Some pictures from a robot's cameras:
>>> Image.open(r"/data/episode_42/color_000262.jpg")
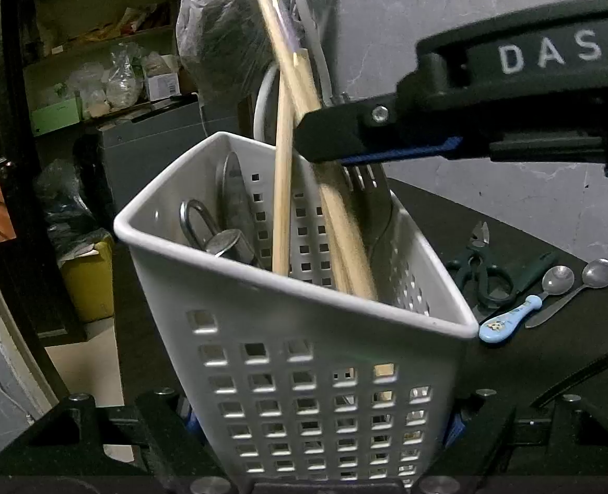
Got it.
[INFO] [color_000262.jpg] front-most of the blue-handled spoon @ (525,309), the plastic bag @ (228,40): The blue-handled spoon
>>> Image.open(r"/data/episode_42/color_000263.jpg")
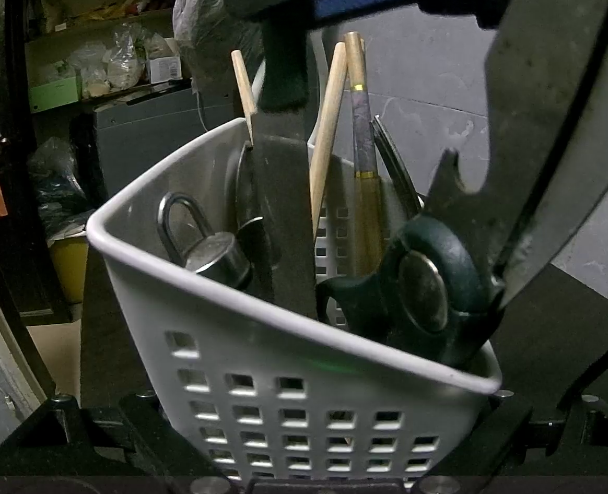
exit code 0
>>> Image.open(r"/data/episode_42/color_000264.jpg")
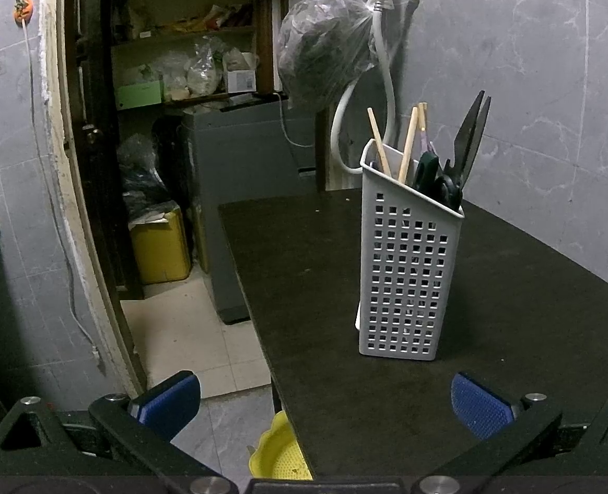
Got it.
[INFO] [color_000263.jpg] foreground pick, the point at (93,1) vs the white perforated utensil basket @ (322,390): The white perforated utensil basket @ (322,390)
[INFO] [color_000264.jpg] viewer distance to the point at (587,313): 0.378 m
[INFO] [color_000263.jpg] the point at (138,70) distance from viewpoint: 1.682 m
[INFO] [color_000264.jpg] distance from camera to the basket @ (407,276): 0.295 m
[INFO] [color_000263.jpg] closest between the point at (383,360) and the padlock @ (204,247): The point at (383,360)
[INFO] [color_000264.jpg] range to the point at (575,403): 0.259 m
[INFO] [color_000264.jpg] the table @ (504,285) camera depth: 0.443 m
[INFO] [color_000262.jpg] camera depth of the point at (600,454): 0.054 m
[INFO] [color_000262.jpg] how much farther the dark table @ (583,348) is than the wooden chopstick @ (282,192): 0.093 m
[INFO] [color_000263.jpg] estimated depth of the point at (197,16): 0.520 m
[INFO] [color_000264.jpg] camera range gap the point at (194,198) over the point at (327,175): 0.413 m
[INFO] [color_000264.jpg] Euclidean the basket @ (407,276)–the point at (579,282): 0.335 m
